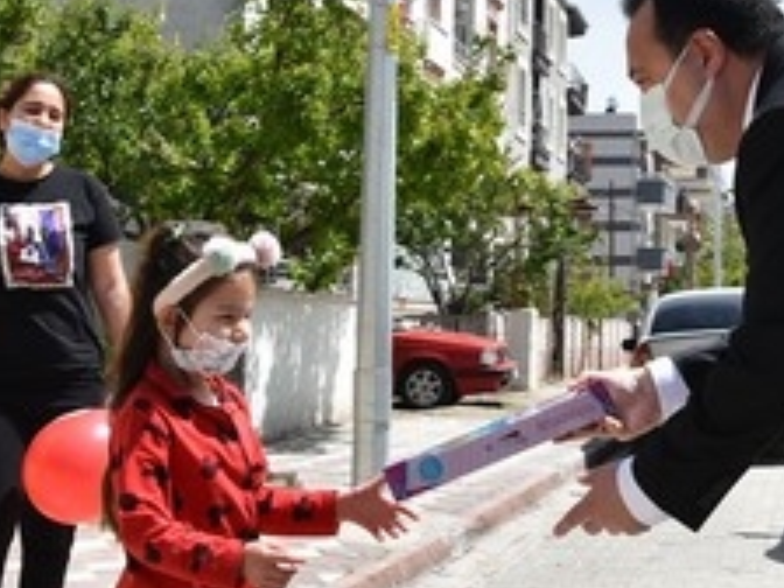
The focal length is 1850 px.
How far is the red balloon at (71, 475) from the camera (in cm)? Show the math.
Edges: (75, 410), (75, 527)
Physical size ≈ 26.2 cm
Size in pixels = 527 - 410 = 117 px
Depth = focal length * physical size / size in pixels = 1850 * 26.2 / 117 = 414.3 cm
